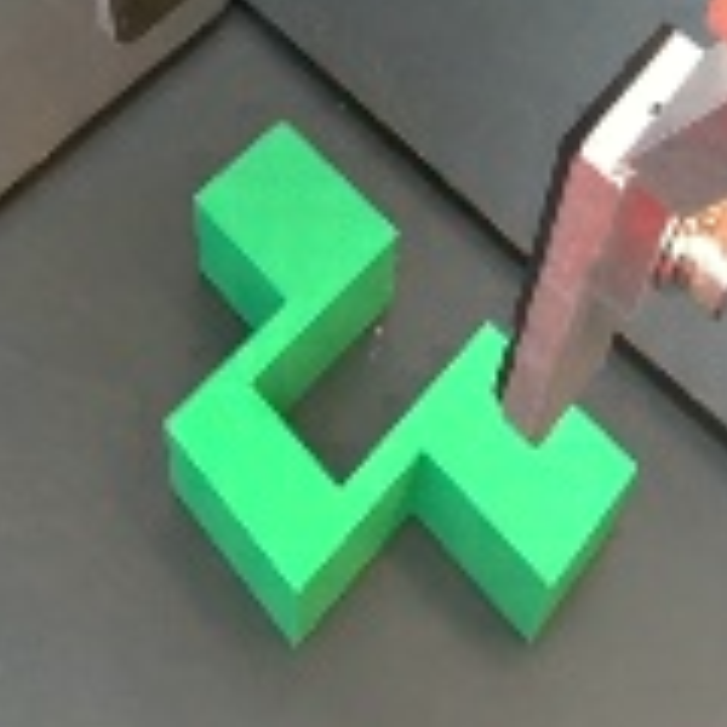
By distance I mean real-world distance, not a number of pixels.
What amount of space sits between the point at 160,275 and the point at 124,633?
110 mm

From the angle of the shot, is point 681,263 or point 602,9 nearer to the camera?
point 681,263

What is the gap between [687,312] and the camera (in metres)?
0.347

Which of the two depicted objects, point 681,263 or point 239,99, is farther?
point 239,99

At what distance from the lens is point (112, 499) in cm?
31.6

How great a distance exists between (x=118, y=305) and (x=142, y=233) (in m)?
0.029

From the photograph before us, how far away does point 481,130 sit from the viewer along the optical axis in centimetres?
37.9

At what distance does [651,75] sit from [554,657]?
0.708 feet

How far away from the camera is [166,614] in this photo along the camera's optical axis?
11.79 inches

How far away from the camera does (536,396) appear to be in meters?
0.135

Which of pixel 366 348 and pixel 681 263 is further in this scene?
pixel 366 348

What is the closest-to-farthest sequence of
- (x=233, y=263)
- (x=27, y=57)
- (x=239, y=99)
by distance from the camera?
(x=233, y=263), (x=27, y=57), (x=239, y=99)

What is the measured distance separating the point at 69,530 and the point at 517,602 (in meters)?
0.146

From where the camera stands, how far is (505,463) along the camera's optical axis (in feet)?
0.986

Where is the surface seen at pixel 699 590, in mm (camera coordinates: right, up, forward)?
(109, -56, 321)

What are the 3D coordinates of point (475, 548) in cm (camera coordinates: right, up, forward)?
(3.5, -4.4, 30.4)

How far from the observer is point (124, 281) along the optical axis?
1.174 feet

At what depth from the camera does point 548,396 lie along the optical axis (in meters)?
0.135

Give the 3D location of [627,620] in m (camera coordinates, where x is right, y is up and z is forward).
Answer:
(0.084, -0.062, 0.314)

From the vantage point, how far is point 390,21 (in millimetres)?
395

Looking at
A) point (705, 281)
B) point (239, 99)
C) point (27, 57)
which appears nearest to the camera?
point (705, 281)

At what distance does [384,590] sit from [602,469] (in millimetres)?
74

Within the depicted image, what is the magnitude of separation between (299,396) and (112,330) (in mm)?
73
